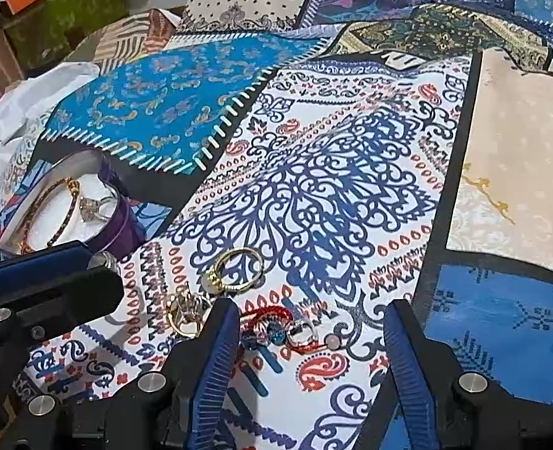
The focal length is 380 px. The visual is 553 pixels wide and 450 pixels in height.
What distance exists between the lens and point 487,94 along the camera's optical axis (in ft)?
0.65

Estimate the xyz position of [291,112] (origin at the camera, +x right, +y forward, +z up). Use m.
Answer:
(0.011, 0.274, 0.083)

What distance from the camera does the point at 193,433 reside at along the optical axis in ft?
0.22

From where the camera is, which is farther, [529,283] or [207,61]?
[207,61]

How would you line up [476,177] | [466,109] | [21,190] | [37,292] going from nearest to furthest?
[37,292]
[476,177]
[466,109]
[21,190]

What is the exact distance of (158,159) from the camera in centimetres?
27.7

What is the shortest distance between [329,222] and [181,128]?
0.18 meters

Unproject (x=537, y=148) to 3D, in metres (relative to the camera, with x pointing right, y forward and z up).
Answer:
(0.150, 0.179, 0.044)

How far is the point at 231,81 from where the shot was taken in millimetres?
315

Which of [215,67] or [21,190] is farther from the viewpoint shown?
[215,67]

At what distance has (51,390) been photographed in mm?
120

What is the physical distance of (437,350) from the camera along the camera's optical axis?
0.09m

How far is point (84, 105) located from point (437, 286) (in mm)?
342

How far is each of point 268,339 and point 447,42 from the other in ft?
1.19

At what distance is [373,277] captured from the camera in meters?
0.14

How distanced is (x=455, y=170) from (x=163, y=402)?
156 millimetres

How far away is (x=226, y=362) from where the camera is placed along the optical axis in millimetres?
99

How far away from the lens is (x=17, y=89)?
757 millimetres

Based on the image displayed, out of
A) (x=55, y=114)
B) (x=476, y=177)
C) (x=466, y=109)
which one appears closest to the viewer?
(x=476, y=177)

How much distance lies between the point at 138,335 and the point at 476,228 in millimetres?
143

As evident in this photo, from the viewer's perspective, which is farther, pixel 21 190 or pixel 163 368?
pixel 21 190

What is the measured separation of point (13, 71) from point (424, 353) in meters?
1.97

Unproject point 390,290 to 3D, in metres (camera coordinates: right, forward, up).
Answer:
(0.041, 0.133, -0.024)
